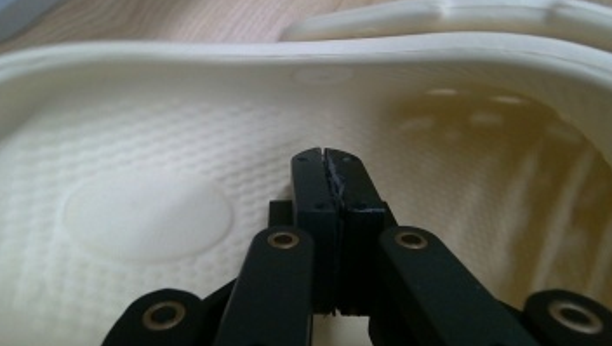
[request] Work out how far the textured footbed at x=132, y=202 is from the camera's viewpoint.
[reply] 0.109 m
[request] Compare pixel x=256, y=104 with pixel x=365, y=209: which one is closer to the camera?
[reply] pixel x=365, y=209
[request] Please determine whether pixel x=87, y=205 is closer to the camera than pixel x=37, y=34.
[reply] yes
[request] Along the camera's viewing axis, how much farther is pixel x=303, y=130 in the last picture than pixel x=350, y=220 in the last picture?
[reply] 0.051 m
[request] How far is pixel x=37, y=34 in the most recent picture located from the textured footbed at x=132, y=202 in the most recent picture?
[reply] 0.075 m
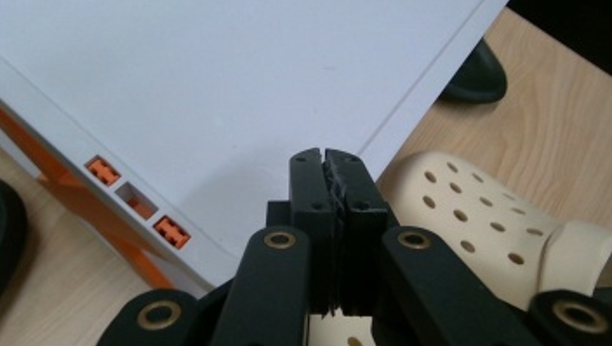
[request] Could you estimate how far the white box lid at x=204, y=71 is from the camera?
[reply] 0.127 m
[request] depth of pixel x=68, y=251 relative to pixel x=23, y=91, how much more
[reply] 0.139 m
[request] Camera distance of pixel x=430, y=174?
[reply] 0.264 m
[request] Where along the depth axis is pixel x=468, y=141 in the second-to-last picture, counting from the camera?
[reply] 0.151 m
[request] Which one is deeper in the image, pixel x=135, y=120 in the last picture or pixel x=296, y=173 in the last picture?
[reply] pixel x=135, y=120 in the last picture
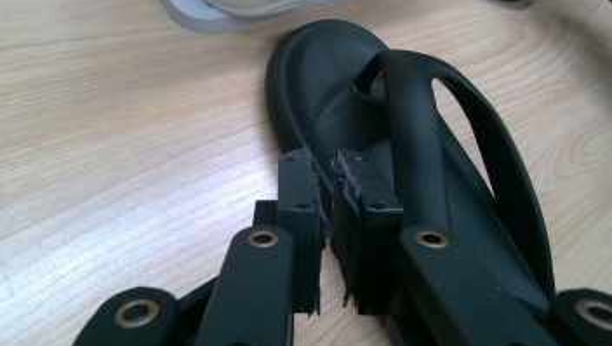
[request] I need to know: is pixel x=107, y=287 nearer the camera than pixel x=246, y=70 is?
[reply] yes
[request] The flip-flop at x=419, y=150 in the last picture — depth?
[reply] 0.186 m
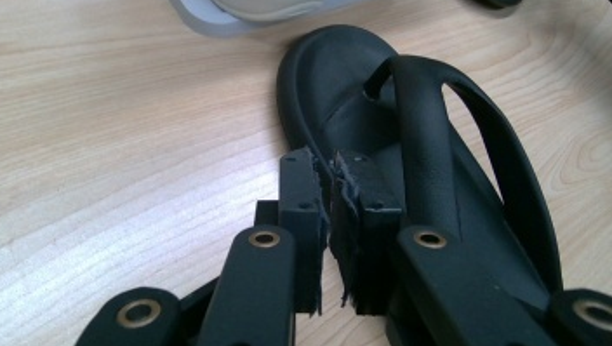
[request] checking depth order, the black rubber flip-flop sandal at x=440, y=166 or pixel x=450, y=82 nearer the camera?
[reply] the black rubber flip-flop sandal at x=440, y=166
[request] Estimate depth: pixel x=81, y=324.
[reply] 0.155 m
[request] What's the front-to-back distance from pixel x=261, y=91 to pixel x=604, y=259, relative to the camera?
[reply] 0.043 m
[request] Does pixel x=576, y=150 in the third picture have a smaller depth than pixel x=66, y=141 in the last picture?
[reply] no
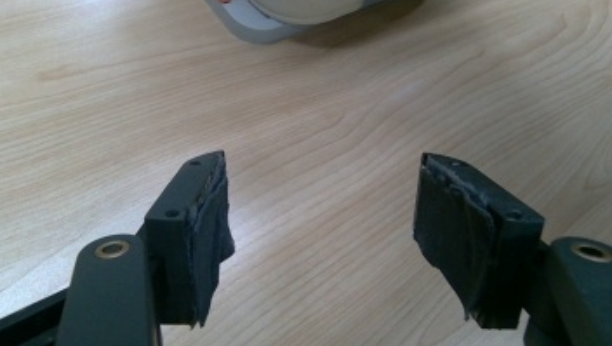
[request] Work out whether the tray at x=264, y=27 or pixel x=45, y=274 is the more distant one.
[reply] the tray at x=264, y=27
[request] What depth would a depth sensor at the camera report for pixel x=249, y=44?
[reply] 0.249 m
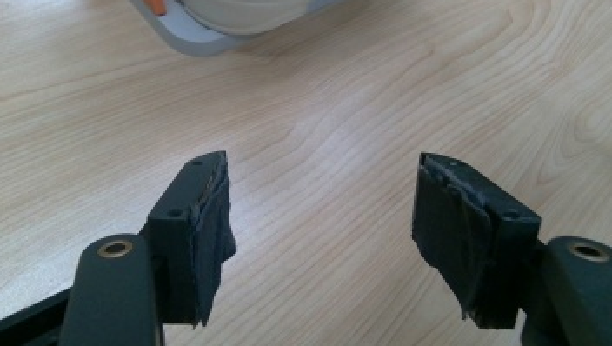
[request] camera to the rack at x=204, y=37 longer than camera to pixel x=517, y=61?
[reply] no
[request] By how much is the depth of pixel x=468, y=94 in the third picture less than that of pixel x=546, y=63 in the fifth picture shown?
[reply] 0.121 m
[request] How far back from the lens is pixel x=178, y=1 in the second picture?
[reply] 0.137 m
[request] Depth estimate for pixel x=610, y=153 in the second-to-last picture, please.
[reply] 0.310 m
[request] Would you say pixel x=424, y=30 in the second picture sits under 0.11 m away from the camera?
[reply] no
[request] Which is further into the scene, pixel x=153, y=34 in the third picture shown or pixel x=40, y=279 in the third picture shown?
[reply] pixel x=153, y=34 in the third picture shown
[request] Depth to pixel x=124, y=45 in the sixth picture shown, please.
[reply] 0.221 m
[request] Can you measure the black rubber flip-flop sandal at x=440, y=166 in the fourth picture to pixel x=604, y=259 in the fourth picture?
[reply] 0.193 m
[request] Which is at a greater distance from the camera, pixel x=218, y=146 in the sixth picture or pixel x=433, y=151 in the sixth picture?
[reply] pixel x=433, y=151 in the sixth picture
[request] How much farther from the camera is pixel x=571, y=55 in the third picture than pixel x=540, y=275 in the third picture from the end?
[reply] 0.175 m
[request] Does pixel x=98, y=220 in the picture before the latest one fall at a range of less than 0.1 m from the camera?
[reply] no
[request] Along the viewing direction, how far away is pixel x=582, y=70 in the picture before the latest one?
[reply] 0.353 m
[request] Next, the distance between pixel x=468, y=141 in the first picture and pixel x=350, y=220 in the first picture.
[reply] 0.090 m
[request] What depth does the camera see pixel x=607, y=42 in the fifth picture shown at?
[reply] 0.388 m
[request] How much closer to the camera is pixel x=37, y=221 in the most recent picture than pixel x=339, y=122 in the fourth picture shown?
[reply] 0.070 m
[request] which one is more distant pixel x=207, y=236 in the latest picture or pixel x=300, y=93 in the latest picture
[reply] pixel x=300, y=93 in the latest picture
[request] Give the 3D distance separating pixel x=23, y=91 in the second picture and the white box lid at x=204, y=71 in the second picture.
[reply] 0.054 m
